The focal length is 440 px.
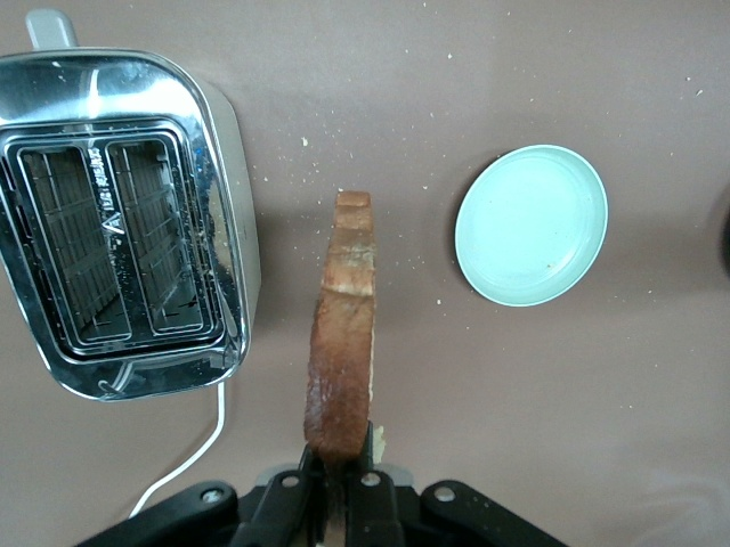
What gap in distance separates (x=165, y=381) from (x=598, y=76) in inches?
21.86

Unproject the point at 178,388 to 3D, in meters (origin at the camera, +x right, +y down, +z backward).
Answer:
(-0.148, 0.086, -0.343)

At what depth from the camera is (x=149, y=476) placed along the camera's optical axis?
0.574 m

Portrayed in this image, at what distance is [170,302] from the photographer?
0.345 metres

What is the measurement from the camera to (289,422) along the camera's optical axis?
0.585 metres

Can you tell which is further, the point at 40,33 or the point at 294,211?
the point at 294,211

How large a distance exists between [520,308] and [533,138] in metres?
0.219

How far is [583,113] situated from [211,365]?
49.5 centimetres

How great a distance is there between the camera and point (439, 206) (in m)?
0.526

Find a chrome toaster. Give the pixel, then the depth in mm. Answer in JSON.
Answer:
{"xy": [121, 222], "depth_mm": 298}

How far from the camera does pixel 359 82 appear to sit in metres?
0.467

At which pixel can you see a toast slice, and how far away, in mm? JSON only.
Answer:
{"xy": [342, 342], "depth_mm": 131}

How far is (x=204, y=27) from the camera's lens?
42.6 cm

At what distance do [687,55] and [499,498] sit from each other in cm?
66.6

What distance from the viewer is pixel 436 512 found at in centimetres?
10.3

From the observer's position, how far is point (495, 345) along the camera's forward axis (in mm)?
605

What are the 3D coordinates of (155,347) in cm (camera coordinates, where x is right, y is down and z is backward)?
(-15.9, 5.1, -32.9)

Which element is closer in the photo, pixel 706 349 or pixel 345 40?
pixel 345 40

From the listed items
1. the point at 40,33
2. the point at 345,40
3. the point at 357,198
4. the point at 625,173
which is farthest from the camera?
the point at 625,173
